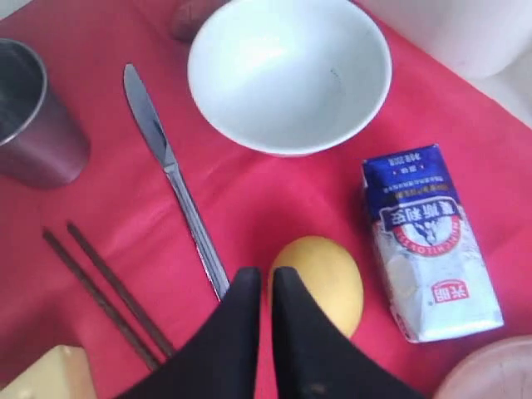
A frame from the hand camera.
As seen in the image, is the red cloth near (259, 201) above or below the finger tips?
above
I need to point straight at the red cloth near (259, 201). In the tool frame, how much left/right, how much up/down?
left by 0.1 in / down by 1.4 in
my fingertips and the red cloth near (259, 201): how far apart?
6.4 in
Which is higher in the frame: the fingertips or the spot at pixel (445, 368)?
the fingertips
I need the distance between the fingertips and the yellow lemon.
4.1 in
